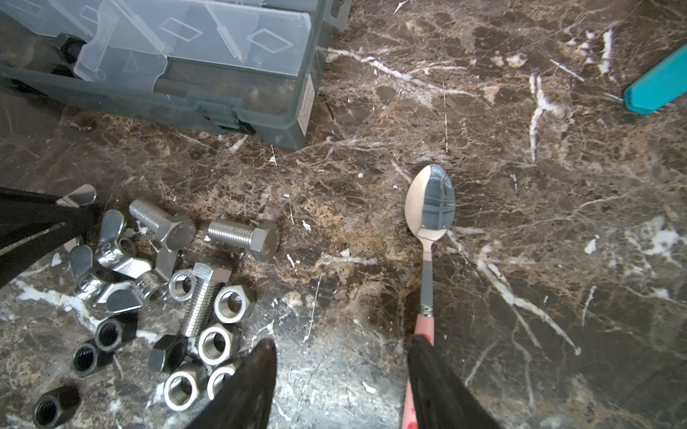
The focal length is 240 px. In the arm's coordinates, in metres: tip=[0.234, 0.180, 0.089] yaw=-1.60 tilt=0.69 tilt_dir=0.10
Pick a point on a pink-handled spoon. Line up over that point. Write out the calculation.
Pink-handled spoon: at (430, 198)
Going straight down, the gripper lands at: (353, 313)
Gap right in the picture ≈ 0.055 m
Gap up in the picture ≈ 0.073 m
Picture right, in the arm's axes = (cos(yaw), sin(yaw)) = (cos(-1.60), sin(-1.60)) = (-0.029, -1.000)
Picture up, in the arm's axes = (-sin(yaw), cos(yaw)) = (1.000, -0.029)
Move = gap right * picture right + gap up * picture up = 0.055 * (-0.029, -1.000) + 0.073 * (1.000, -0.029) = (0.071, -0.057) m
Target = tip + move = (0.234, 0.180) + (0.071, -0.057) = (0.305, 0.123) m
Distance to move = sqrt(0.071^2 + (-0.057)^2) = 0.091 m
Lined up before the move (within 0.02 m)? 0.091 >= 0.02, so no
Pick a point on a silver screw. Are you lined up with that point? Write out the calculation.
Silver screw: at (258, 238)
Going straight down, the gripper lands at: (353, 313)
Gap right in the picture ≈ -0.062 m
Gap up in the picture ≈ 0.047 m
Picture right, in the arm's axes = (cos(yaw), sin(yaw)) = (cos(-1.60), sin(-1.60)) = (-0.029, -1.000)
Picture up, in the arm's axes = (-sin(yaw), cos(yaw)) = (1.000, -0.029)
Move = gap right * picture right + gap up * picture up = -0.062 * (-0.029, -1.000) + 0.047 * (1.000, -0.029) = (0.049, 0.061) m
Target = tip + move = (0.234, 0.180) + (0.049, 0.061) = (0.283, 0.241) m
Distance to move = sqrt(0.049^2 + 0.061^2) = 0.078 m
Lined up (within 0.02 m)? 0.078 >= 0.02, so no
